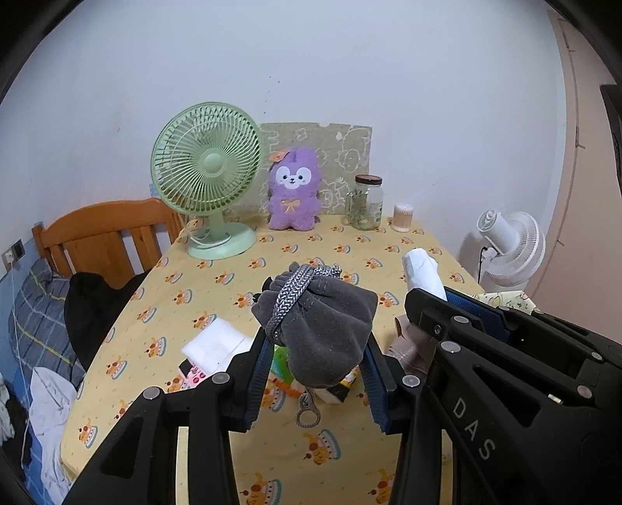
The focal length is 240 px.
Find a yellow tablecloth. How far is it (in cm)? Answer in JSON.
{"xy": [311, 248], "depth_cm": 53.0}
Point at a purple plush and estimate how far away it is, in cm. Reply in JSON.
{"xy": [296, 190], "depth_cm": 56.8}
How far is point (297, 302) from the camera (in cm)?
9.8
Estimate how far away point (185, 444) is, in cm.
17.3
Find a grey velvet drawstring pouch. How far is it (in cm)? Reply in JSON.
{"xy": [322, 326], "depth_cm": 9.5}
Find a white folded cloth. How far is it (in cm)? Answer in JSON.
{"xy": [217, 342], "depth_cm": 26.2}
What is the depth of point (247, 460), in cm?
17.2
